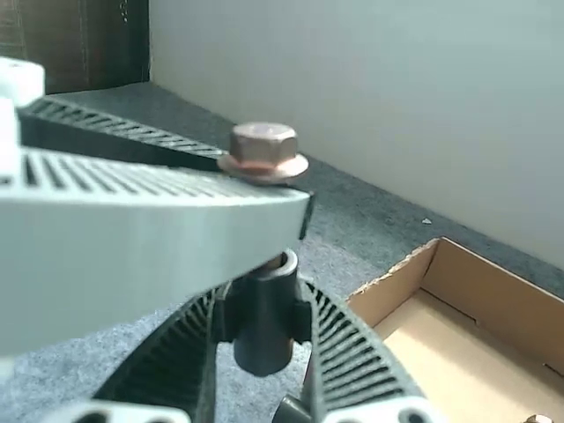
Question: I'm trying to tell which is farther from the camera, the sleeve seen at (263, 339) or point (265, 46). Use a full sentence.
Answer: Of the sleeve seen at (263, 339) and point (265, 46), the one with the larger depth is point (265, 46).

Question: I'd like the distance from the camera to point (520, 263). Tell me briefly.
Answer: Along the camera's viewing axis, point (520, 263) is 40.1 cm out.

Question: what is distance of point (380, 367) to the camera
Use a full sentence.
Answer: The estimated depth of point (380, 367) from the camera is 8.6 cm.

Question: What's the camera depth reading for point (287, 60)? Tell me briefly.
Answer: The range from the camera to point (287, 60) is 52.2 cm.

